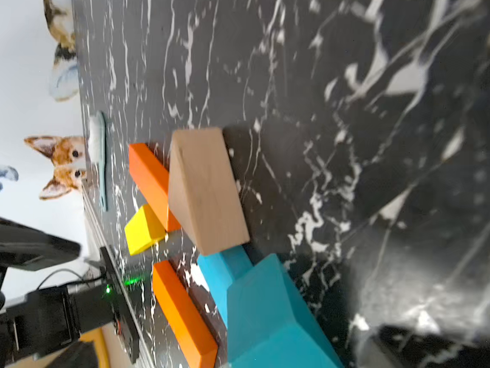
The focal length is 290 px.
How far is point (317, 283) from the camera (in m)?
0.113
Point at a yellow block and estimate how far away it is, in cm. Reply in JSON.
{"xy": [143, 228], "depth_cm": 25.4}
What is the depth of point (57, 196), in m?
0.660
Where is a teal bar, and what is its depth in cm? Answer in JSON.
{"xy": [219, 276], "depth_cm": 14.8}
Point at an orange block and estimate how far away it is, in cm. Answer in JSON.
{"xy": [182, 322], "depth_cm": 20.8}
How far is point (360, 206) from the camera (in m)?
0.093
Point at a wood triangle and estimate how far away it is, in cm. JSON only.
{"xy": [210, 193], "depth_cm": 13.9}
